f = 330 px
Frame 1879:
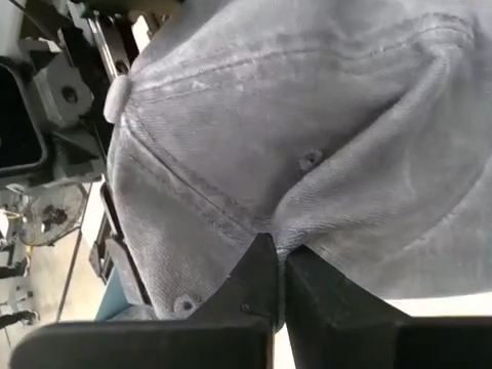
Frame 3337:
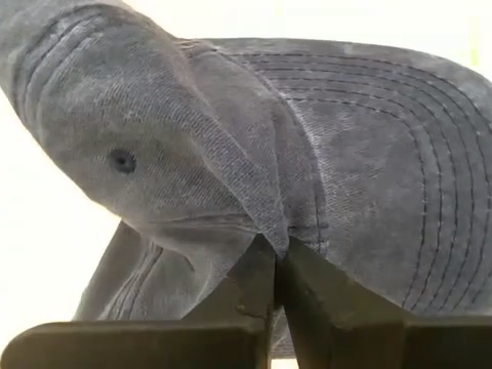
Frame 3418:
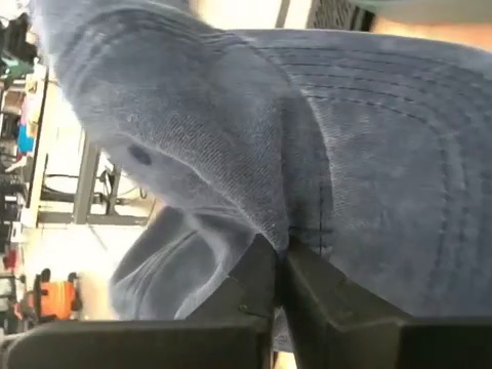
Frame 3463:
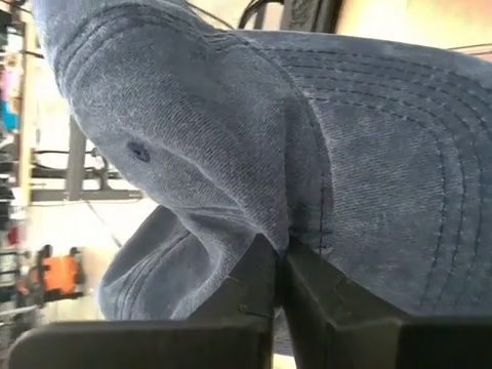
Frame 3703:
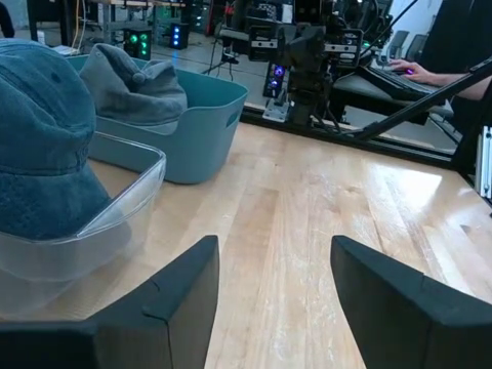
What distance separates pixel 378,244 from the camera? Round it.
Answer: 42 cm
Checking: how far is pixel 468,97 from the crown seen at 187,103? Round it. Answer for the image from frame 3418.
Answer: 10 cm
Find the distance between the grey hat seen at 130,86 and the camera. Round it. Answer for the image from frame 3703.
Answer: 46 cm
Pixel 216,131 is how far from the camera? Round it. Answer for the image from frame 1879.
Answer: 12 cm
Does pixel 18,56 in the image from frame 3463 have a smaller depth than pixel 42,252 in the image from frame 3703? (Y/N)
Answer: N
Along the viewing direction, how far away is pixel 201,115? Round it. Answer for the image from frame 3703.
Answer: 42 cm
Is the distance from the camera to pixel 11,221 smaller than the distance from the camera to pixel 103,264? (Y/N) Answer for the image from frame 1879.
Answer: N
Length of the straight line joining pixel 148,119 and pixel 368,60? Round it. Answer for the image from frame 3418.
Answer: 8 cm
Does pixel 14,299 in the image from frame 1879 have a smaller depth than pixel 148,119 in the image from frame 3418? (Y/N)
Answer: N
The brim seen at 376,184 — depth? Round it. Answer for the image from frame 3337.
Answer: 12 cm
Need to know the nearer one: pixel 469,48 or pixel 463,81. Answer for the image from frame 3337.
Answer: pixel 463,81
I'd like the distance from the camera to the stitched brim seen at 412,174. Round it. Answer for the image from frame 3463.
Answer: 12 cm
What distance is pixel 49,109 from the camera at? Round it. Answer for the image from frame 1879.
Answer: 14 cm
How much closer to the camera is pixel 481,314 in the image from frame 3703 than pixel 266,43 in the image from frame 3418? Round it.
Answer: 7 cm
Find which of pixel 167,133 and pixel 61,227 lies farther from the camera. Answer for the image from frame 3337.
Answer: pixel 61,227
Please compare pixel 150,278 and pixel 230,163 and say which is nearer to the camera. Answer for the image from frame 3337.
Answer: pixel 230,163
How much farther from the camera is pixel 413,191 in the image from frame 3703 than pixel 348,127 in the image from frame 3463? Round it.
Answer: 47 cm
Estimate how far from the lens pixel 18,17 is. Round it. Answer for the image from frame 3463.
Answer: 230 cm
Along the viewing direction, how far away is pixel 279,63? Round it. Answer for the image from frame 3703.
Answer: 57 cm
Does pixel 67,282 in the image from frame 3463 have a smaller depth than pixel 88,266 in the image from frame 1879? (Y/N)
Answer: N
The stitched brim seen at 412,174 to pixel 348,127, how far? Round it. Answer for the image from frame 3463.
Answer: 3 cm
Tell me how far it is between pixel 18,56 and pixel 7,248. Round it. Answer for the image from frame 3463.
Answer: 302 cm
